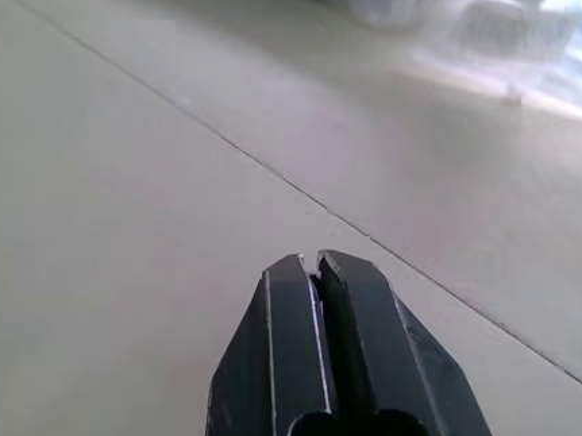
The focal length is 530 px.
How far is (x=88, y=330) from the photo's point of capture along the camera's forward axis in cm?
16.5

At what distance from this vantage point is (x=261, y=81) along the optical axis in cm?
30.1

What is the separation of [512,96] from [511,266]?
15.4 centimetres

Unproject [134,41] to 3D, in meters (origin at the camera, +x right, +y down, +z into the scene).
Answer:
(-0.092, -0.104, 0.313)

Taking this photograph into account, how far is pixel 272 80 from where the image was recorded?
0.304 meters

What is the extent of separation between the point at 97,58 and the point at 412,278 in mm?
210

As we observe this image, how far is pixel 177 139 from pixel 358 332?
200mm

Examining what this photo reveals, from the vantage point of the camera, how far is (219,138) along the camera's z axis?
0.255m

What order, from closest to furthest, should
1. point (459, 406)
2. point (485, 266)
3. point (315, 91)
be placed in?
point (459, 406)
point (485, 266)
point (315, 91)

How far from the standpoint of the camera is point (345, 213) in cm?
22.7

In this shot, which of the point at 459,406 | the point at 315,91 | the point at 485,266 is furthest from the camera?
the point at 315,91

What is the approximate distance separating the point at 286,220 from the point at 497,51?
0.230m

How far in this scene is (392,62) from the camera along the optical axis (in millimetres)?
341

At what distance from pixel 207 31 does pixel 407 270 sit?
8.33 inches

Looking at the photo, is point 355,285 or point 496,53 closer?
point 355,285

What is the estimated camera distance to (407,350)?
0.067 meters

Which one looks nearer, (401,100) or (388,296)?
(388,296)

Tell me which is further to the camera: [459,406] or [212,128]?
[212,128]

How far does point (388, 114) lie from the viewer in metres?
0.296

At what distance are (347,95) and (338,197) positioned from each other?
92 millimetres

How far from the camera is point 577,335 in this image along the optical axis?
193 mm

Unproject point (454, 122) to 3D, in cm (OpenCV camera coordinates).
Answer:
(9.0, -5.2, 30.1)

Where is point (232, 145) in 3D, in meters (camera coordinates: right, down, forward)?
(-0.028, -0.034, 0.255)
